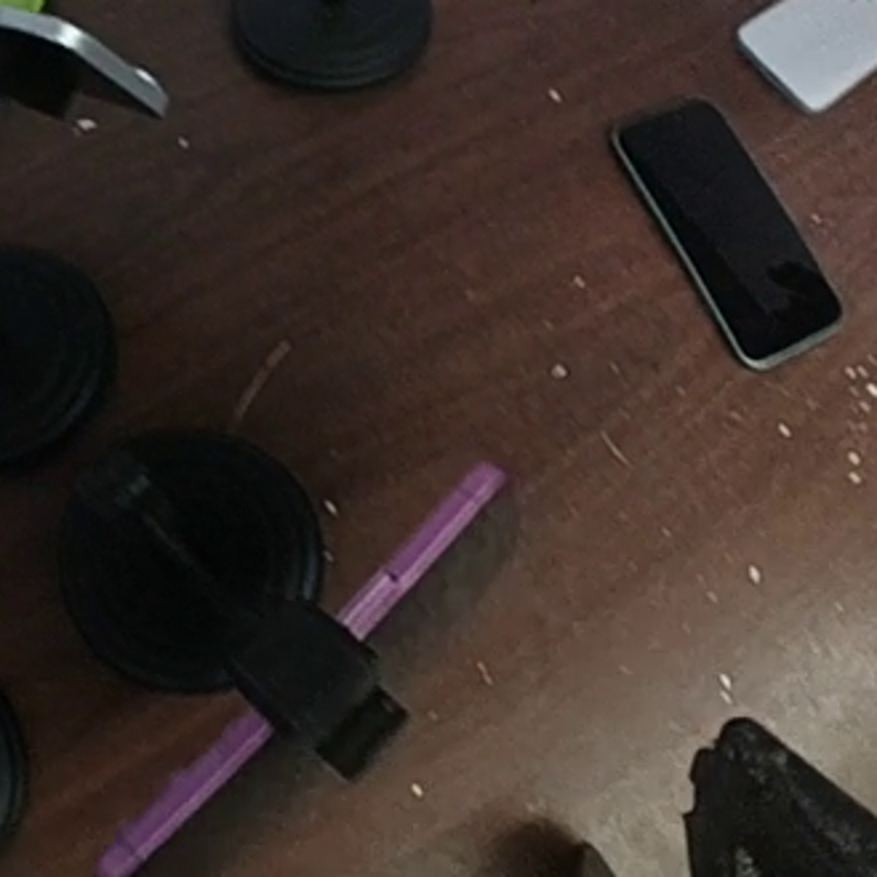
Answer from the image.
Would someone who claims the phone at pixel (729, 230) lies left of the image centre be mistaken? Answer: Yes.
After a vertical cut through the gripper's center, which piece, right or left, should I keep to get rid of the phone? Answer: Left.
